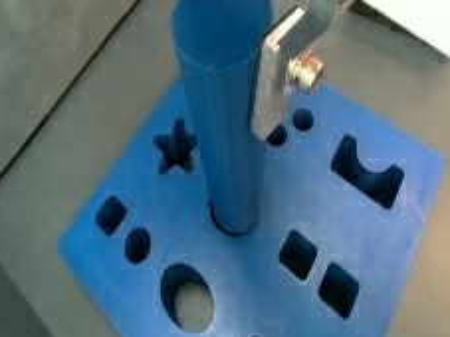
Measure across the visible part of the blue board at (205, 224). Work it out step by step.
Actual size ≈ 24.2 cm
Endpoints: (97, 187), (399, 292)
Apparent size = √((399 − 97)² + (292 − 187)²) = 320 px
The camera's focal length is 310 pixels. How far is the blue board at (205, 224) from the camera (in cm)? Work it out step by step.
Distance from the camera = focal length × actual size ÷ apparent size = 310 × 24.2 ÷ 320 = 23.4 cm
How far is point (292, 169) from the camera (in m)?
0.256
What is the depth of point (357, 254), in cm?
22.4
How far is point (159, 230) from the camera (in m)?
0.250
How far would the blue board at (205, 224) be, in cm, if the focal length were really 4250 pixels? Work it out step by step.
Distance from the camera = focal length × actual size ÷ apparent size = 4250 × 24.2 ÷ 320 = 321.4 cm
